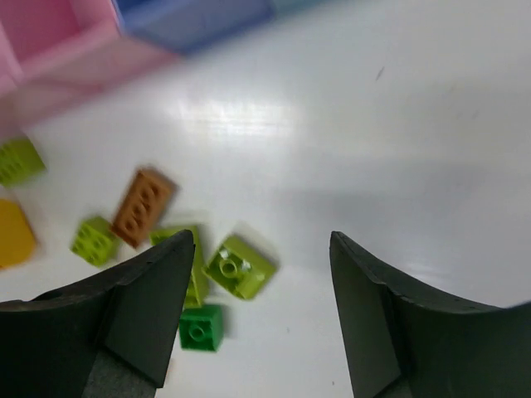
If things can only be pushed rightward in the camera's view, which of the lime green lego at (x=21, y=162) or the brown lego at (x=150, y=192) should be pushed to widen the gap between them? The brown lego.
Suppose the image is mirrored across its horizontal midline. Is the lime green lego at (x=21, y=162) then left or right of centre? Left.
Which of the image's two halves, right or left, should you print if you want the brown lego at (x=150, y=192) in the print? Left.
